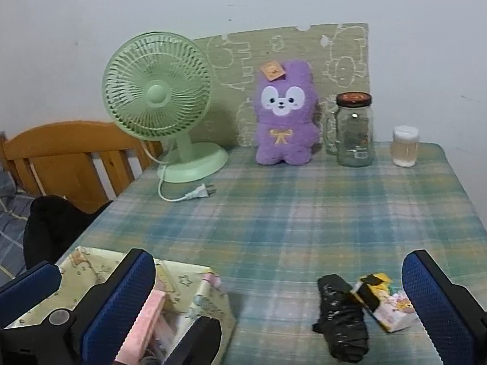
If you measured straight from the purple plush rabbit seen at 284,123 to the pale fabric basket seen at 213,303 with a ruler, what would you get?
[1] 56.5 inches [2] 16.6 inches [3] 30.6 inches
2

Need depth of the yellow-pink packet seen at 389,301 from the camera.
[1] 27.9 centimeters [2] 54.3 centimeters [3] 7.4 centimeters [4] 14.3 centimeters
1

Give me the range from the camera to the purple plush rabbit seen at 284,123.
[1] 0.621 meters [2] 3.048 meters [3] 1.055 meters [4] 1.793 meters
1

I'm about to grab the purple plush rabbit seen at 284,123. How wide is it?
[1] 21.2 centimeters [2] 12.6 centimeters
2

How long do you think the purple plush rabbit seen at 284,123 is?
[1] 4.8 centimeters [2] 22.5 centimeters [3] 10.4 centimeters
2

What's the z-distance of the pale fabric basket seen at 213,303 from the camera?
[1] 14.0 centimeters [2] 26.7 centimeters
2

